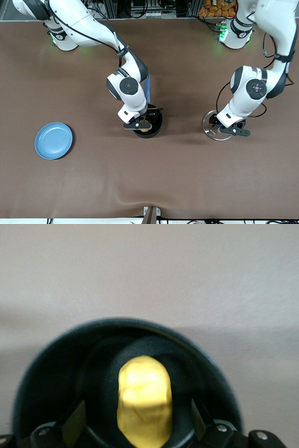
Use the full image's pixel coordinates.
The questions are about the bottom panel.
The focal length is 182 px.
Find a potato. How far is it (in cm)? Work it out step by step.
Location: (144, 399)
Opposite edges: (118, 401), (172, 401)
Size in pixels = 172 - 118 = 54 px
Actual size: about 4.6 cm
Distance from the camera = focal length * actual size / size in pixels = 182 * 4.6 / 54 = 15.5 cm
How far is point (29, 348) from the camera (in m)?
0.223
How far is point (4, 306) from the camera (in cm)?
22.5
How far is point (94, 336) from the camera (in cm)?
15.6
